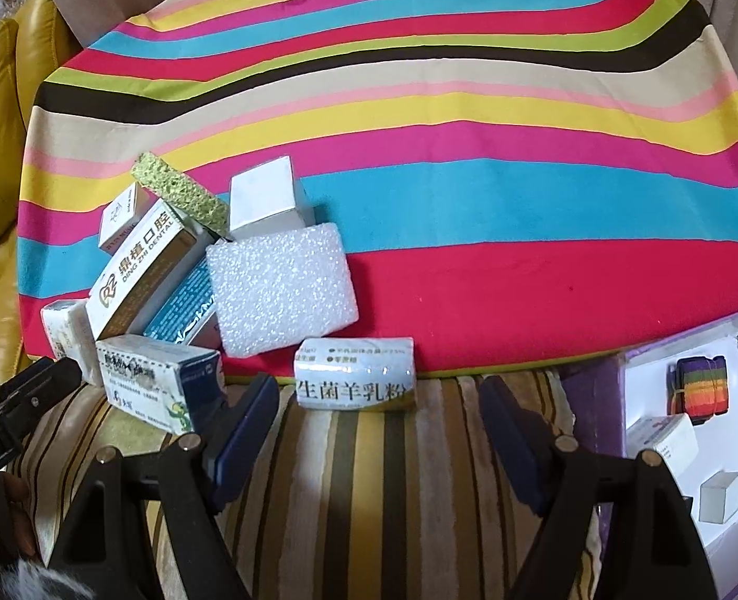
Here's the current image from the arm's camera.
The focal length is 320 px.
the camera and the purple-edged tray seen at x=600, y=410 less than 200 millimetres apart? yep
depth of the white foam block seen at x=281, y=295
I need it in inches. Approximately 5.2 inches.
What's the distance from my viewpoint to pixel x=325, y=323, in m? It's roughly 0.138 metres from the lens.
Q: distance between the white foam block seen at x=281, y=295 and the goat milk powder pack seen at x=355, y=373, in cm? It's about 4.6 centimetres.
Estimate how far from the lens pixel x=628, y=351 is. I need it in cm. It's about 12.6 centimetres away.
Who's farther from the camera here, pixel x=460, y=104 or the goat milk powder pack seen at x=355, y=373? Pixel x=460, y=104 is more distant.
